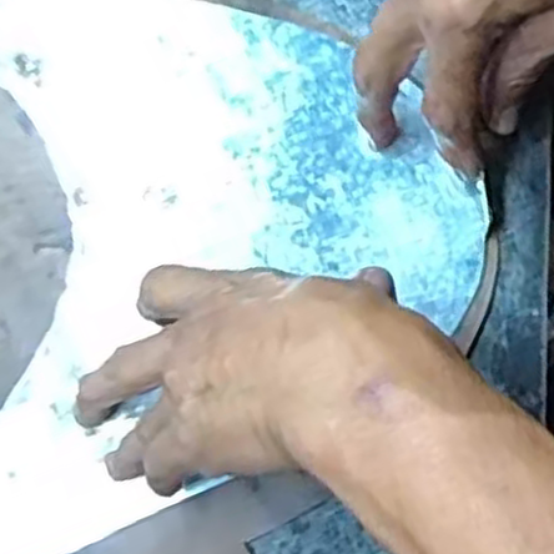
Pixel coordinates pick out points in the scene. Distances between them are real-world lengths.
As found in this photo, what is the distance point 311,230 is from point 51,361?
0.128m

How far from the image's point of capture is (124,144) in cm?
43.3

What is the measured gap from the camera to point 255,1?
0.439 metres

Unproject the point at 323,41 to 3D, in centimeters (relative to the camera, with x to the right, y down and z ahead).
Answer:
(2.2, -11.1, 43.0)

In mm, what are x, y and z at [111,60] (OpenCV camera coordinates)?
(-79, -104, 441)

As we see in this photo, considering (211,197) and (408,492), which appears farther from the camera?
(211,197)

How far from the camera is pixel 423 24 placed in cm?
33.0

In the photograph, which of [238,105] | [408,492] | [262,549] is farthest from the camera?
[238,105]

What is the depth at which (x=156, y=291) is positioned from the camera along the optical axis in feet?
1.208

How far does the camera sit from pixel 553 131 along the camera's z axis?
407mm

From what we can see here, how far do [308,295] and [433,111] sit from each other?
10.3 cm

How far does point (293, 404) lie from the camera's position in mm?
272

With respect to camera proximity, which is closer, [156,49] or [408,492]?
[408,492]

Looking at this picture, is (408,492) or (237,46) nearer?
(408,492)

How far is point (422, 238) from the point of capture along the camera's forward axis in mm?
407

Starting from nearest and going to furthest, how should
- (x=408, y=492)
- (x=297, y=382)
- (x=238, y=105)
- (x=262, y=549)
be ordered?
(x=408, y=492) < (x=297, y=382) < (x=262, y=549) < (x=238, y=105)

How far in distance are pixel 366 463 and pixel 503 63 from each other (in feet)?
0.585

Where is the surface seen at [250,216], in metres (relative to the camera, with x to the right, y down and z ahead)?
(-0.012, -0.028, 0.418)

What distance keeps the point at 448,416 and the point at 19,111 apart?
0.284 meters

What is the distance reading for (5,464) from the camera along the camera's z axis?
40.6cm

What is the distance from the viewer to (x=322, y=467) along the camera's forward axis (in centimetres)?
26.4

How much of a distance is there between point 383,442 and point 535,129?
0.210 m

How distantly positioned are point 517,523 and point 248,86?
26.5 cm
